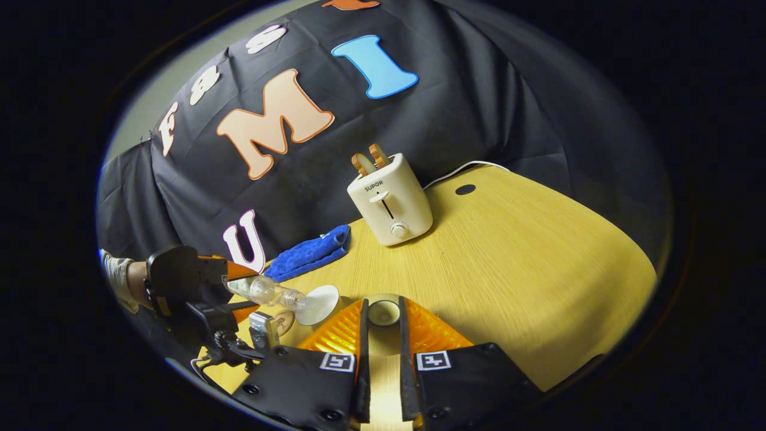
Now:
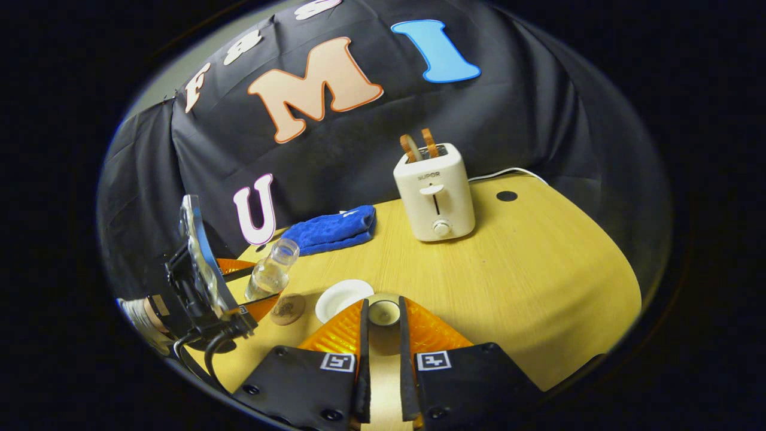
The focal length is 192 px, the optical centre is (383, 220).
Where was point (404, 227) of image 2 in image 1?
[373, 237]
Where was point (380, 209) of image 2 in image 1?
[354, 226]
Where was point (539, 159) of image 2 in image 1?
[493, 147]
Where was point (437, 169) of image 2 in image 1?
[379, 178]
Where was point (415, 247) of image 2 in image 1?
[382, 253]
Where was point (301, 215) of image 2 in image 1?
[287, 245]
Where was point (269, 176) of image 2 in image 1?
[251, 212]
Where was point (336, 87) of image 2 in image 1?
[293, 120]
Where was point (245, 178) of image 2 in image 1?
[230, 216]
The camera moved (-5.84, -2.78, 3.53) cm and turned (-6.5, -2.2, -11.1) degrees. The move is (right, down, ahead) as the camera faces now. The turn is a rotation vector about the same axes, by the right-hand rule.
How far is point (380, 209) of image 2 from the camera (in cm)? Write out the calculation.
Match in image 1: (354, 226)
Lens distortion: small
Corrected for the turn = (354, 226) rotated by (6.5, 2.2, 11.1) degrees = (363, 199)
Disparity in x = 363 − 380 = -17 px
Pixels from centre = 363 − 383 = -20 px
Depth = (focal length × move right − pixels from centre × move ahead) ÷ disparity = (192 × (-5.84) − (-20) × 3.53) ÷ (-17) = (-1121.28 − (-70.6)) ÷ (-17) = -1050.68 ÷ (-17) = 61.8 cm
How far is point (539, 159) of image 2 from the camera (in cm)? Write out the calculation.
Match in image 1: (493, 147)
Lens distortion: too large to triangulate
Depth ≈ 40.1 cm
